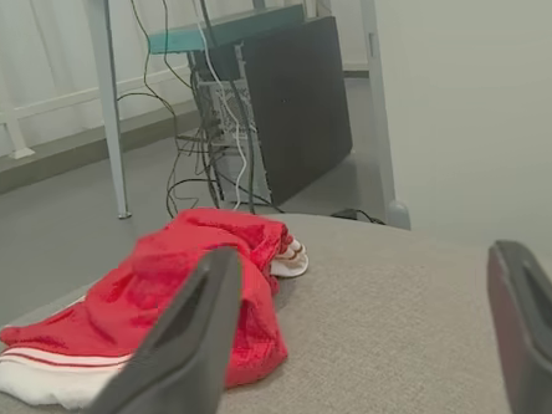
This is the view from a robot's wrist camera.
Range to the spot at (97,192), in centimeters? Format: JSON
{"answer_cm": 233.2}
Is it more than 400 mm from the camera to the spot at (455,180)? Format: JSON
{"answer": true}
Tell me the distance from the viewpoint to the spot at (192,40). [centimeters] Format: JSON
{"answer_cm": 147.8}
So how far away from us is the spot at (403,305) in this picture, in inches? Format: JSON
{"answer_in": 16.5}
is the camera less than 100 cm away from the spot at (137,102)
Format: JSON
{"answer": false}
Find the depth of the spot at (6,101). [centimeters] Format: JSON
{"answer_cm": 256.3}
